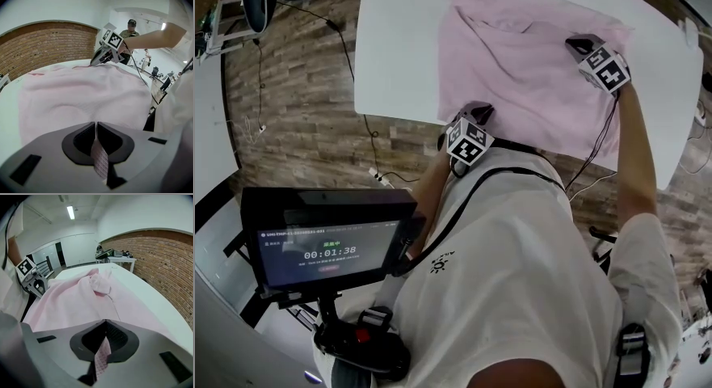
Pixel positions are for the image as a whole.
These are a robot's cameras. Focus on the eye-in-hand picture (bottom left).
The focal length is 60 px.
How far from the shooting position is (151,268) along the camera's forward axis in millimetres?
765

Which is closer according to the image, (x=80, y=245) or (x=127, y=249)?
(x=127, y=249)

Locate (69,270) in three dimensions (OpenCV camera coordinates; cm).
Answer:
(-27.4, -20.5, 53.6)

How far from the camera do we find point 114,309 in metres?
0.145

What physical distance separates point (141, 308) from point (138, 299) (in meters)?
0.034

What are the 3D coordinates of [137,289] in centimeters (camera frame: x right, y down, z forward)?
(16.7, -0.9, 19.5)

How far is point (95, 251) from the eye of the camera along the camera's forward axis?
3576 millimetres

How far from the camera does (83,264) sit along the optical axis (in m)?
4.019

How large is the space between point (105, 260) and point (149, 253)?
3.141 feet

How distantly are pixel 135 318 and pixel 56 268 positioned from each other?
5901mm

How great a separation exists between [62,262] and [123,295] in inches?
225.17

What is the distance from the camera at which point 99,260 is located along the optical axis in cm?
256.1

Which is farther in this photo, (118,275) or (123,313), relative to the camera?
(118,275)

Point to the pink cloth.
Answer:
(101, 355)

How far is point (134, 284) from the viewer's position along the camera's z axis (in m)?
0.223

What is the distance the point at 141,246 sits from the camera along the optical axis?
807 millimetres

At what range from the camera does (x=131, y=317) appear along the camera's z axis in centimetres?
11.3

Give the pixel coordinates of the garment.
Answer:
(99,281)

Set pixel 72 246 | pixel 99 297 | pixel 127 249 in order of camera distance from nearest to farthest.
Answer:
pixel 99 297, pixel 127 249, pixel 72 246
